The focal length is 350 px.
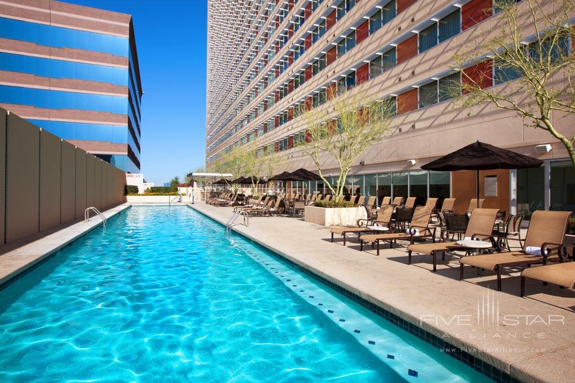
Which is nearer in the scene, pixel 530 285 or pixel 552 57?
pixel 530 285

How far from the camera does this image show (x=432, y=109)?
17878 mm

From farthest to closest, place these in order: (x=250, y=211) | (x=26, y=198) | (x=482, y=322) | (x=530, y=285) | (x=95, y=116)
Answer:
(x=95, y=116)
(x=250, y=211)
(x=26, y=198)
(x=530, y=285)
(x=482, y=322)

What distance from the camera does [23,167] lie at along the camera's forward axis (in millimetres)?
10635

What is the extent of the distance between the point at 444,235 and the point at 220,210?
16.2 metres

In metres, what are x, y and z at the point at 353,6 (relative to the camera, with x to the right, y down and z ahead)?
(4.66, -13.12, 24.88)

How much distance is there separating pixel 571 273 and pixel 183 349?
4881 mm

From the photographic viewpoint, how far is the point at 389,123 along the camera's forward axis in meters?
20.3

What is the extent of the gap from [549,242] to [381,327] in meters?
3.41

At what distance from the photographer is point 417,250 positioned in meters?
6.62

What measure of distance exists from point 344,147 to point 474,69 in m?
6.79

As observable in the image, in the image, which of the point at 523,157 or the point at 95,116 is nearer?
the point at 523,157

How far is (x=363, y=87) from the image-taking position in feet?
75.9

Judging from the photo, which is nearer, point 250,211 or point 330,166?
point 250,211

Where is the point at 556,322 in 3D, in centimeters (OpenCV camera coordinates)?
(300, 147, 393)

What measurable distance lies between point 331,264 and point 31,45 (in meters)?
45.8

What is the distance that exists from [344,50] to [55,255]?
76.4 feet

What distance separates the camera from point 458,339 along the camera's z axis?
140 inches

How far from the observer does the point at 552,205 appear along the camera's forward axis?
12.8 metres

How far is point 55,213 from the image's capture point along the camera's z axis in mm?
13791

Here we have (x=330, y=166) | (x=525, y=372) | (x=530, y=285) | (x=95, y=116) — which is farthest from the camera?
(x=95, y=116)

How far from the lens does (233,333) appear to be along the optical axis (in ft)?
15.6

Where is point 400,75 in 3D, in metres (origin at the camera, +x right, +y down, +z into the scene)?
(6.49, -6.68, 20.10)
